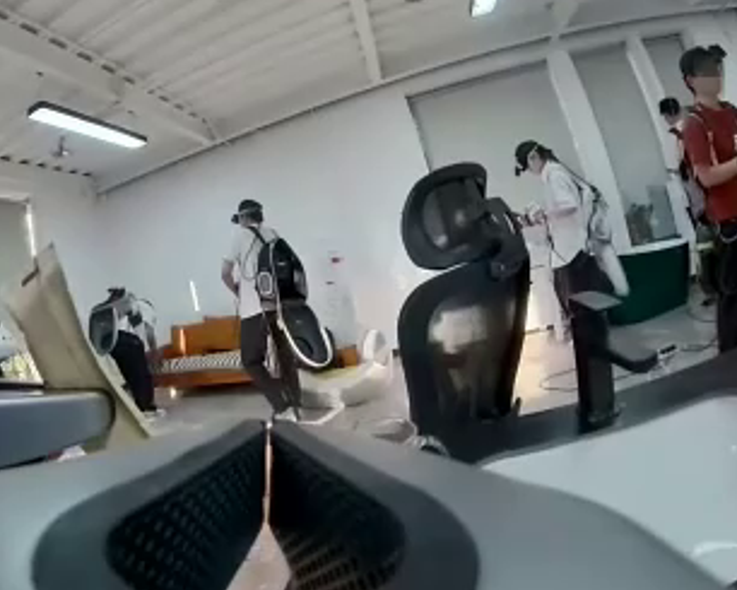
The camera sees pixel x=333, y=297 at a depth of 3.42m.
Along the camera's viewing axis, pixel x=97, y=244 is 3.82m out.
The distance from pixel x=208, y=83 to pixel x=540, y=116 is 3.31m.
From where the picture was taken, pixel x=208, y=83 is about 2.70m away.
